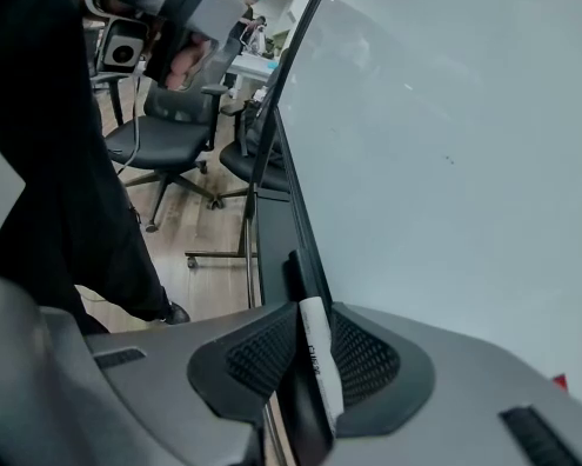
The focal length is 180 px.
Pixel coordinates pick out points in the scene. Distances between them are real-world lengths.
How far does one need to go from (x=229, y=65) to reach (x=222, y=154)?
2.000 ft

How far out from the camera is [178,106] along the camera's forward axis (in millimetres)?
889

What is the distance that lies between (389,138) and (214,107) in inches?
36.86

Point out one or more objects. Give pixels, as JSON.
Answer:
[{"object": "white whiteboard marker", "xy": [318, 361]}]

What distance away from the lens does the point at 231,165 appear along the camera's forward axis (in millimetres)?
834

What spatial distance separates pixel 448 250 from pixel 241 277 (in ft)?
3.33

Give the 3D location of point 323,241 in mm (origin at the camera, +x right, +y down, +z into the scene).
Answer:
(27, 7, 144)

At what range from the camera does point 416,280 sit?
6.7 cm

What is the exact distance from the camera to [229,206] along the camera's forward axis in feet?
3.98

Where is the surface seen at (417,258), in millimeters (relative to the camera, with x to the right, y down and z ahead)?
(57, 12, 68)

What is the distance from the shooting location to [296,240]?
0.16 m

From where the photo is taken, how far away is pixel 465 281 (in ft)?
0.15

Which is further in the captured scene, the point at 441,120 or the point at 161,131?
the point at 161,131

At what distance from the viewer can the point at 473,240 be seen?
1.78 inches

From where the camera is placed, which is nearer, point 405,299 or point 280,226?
point 405,299

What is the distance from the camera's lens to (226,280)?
0.95 meters

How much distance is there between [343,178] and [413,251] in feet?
0.25

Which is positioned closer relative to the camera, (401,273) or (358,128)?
(401,273)
